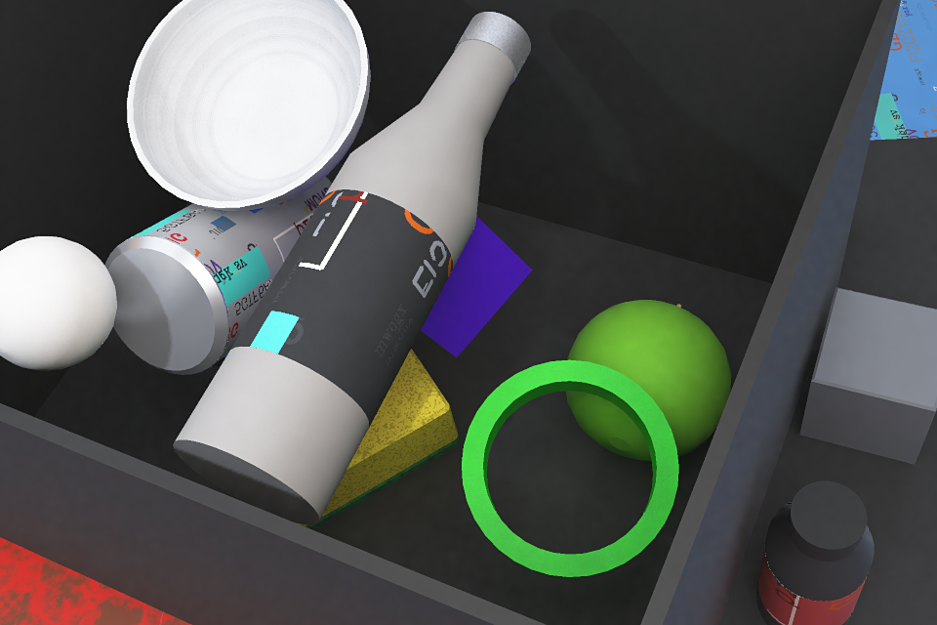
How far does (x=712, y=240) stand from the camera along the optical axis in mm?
639

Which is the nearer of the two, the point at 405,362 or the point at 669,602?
the point at 669,602

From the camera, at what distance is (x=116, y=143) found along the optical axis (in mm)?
661

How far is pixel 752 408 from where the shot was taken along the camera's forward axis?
1.274 ft

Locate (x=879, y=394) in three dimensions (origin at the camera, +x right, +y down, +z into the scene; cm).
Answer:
(19.2, 3.8, 54.1)

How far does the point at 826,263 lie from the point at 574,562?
0.17 metres

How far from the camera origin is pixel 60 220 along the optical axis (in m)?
0.64

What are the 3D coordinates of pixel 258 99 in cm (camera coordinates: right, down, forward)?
(-10.1, -10.3, 55.7)

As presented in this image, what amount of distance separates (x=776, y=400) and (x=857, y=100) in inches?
4.90

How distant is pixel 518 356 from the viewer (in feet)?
2.11

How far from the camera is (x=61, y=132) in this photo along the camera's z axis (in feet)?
2.03

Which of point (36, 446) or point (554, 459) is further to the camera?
point (554, 459)

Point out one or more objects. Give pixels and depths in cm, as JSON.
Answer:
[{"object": "bowl", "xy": [248, 99], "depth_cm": 55.8}, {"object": "bottle", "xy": [815, 558], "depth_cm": 47.2}]

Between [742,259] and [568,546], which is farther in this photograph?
[742,259]

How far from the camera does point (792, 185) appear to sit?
0.57 meters

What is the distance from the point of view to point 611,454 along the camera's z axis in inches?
23.68

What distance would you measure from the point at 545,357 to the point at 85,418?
26.3 cm

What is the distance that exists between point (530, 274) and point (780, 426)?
18.9 centimetres
